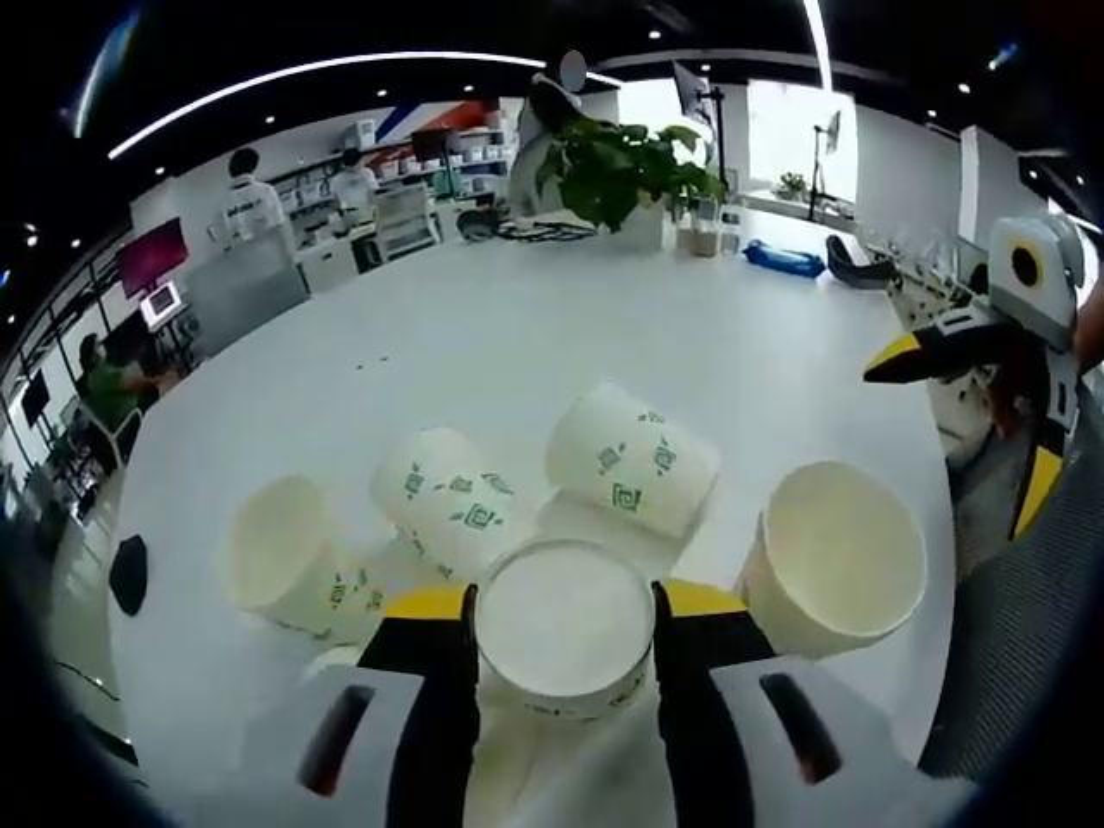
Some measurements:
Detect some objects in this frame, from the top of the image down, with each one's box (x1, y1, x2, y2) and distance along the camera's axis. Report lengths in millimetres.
1. green potted plant: [536, 119, 724, 247], 579 mm
2. computer monitor: [411, 128, 461, 162], 2949 mm
3. green potted plant: [775, 172, 807, 200], 2823 mm
4. black plastic object: [457, 210, 500, 242], 915 mm
5. blue plastic package: [743, 240, 826, 278], 573 mm

